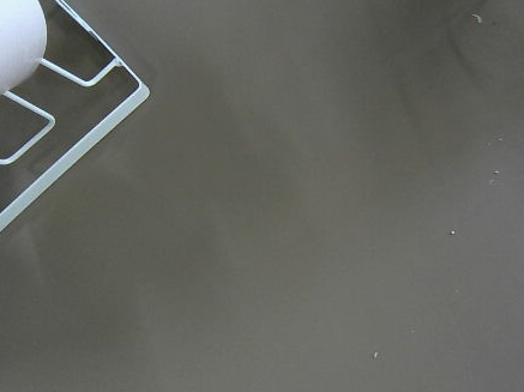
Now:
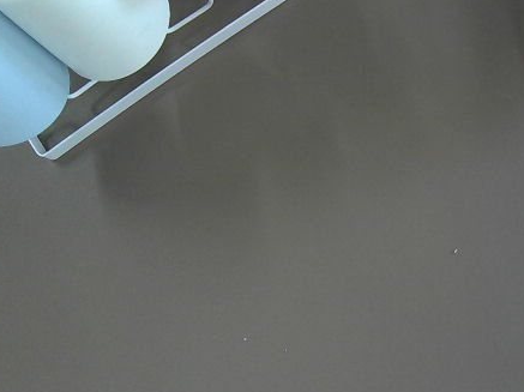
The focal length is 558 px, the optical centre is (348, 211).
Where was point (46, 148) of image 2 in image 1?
out of view
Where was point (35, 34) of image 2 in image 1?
out of view
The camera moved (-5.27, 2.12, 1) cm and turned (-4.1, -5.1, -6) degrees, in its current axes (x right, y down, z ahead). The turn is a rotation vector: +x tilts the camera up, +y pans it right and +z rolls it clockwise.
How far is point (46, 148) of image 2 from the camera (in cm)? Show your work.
In image 1: out of view, so can't triangulate
Estimated depth ~ 42.5 cm
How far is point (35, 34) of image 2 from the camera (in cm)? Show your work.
In image 1: out of view, so can't triangulate
Estimated depth ~ 29.4 cm
